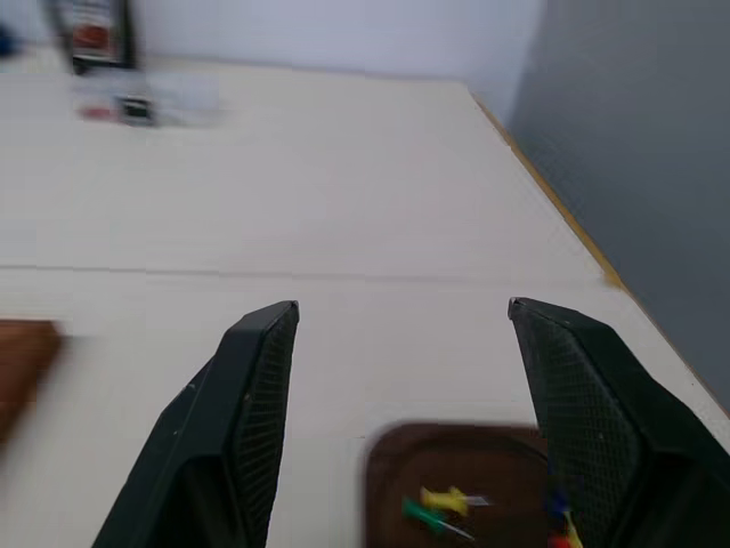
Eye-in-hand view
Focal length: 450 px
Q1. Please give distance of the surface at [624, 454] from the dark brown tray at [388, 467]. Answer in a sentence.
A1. The surface at [624, 454] and the dark brown tray at [388, 467] sit about 5.2 inches from each other.

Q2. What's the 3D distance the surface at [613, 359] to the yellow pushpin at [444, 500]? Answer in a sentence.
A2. The estimated distance from the yellow pushpin at [444, 500] to the surface at [613, 359] is 4.9 inches.

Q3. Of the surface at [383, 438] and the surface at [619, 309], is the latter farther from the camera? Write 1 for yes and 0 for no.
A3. 1

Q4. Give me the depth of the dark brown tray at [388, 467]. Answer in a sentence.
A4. The depth of the dark brown tray at [388, 467] is 7.1 inches.

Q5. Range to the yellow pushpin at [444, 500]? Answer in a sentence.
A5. From the viewpoint of this photo, the yellow pushpin at [444, 500] is 6.7 inches away.

